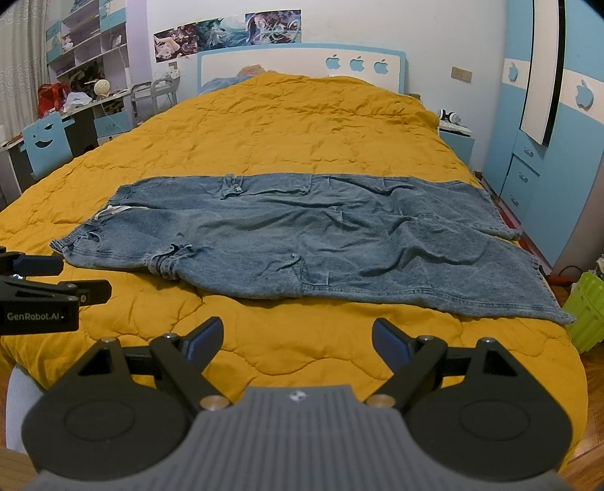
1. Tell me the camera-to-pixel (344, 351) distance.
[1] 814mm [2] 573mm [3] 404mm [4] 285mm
[4] 285mm
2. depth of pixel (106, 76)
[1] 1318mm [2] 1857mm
[2] 1857mm
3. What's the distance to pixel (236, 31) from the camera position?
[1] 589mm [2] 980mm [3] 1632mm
[3] 1632mm
